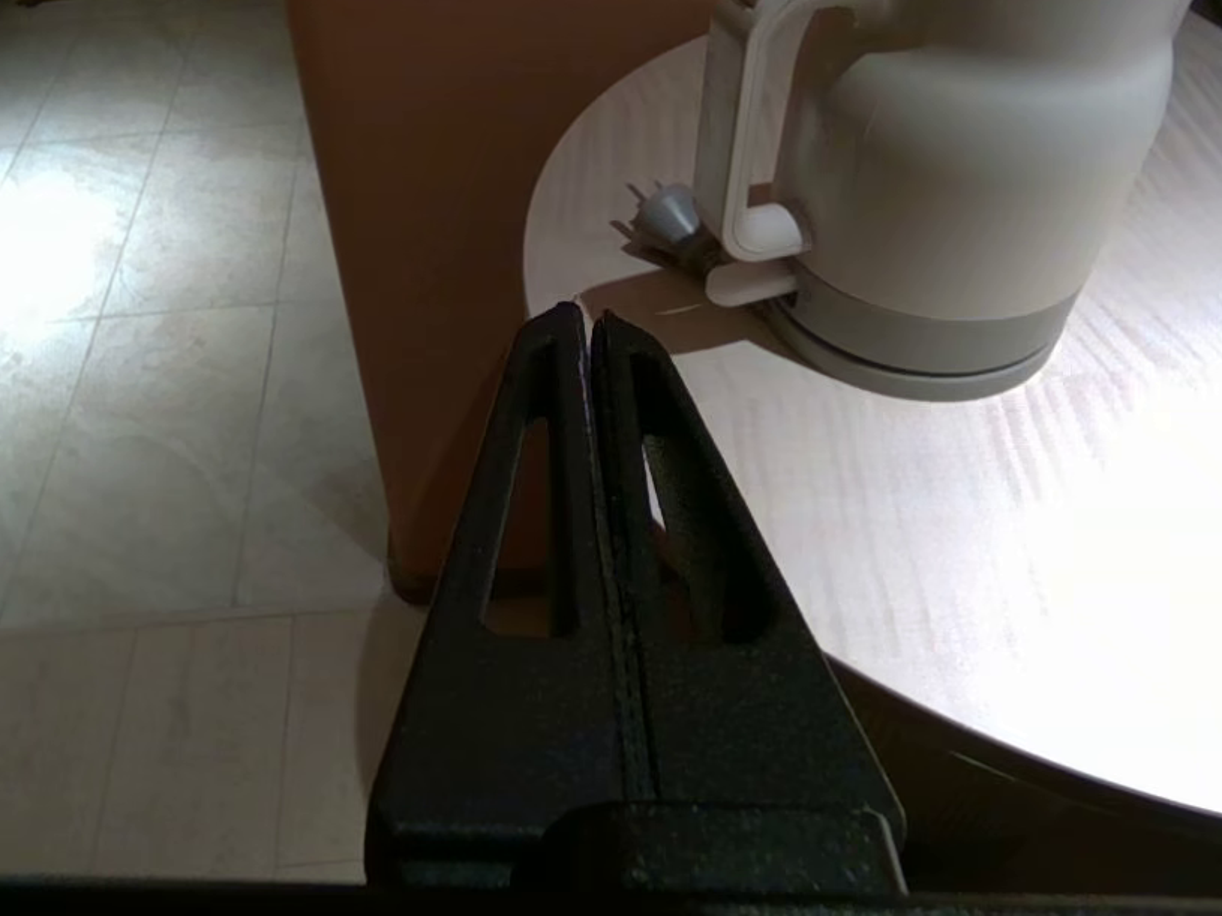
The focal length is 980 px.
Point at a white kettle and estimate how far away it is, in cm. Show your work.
Position in the image: (973, 108)
Endpoints: (710, 38), (1140, 165)
Span in the image = √((1140 - 710)² + (165 - 38)²) = 448 px
Real span ≈ 16.9 cm
Distance = focal length × real span / span in the image = 980 × 16.9 / 448 = 37.0 cm
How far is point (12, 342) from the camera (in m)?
1.592
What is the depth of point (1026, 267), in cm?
37.0
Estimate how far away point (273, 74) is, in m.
2.177
